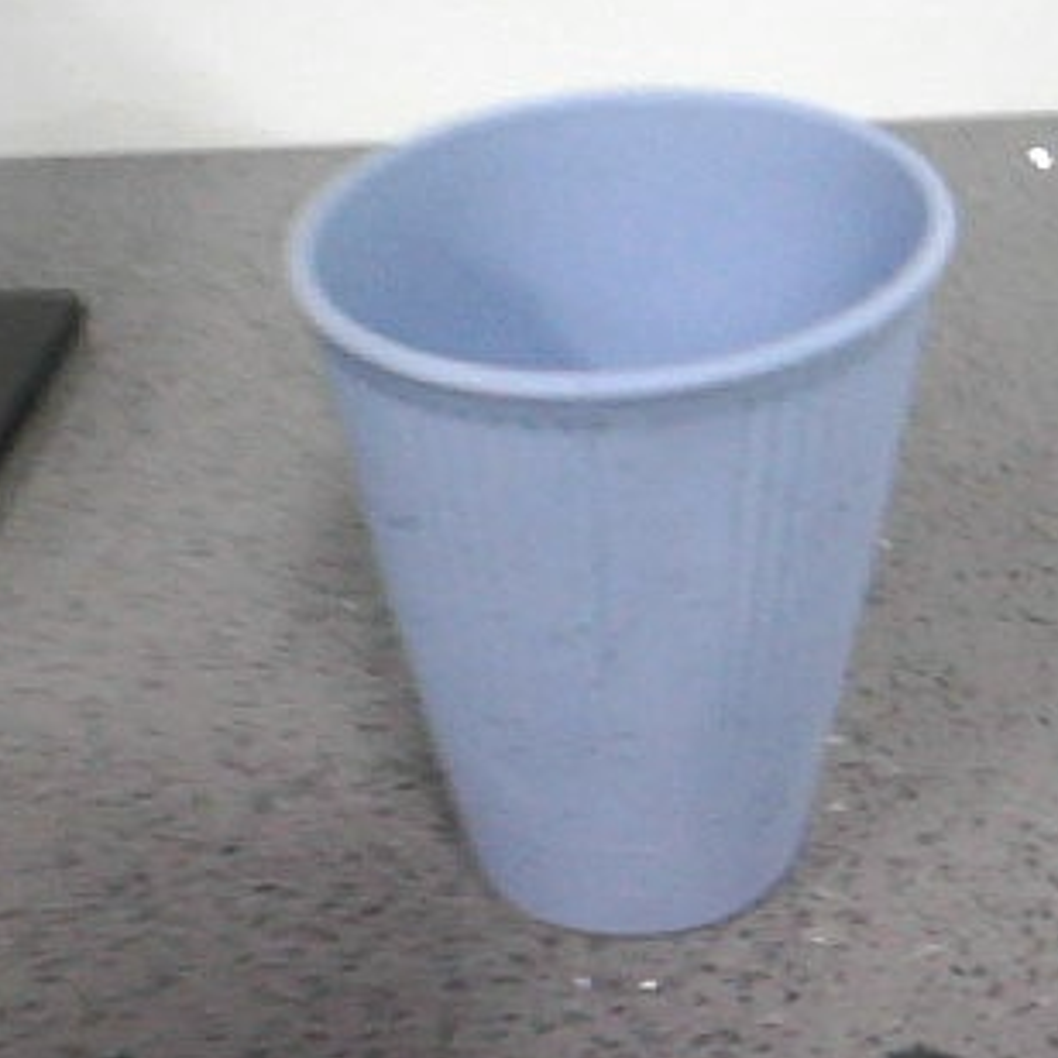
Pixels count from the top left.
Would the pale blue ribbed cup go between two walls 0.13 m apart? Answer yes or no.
Yes.
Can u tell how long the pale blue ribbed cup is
0.114 m.
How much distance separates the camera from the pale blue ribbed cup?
0.256 m.
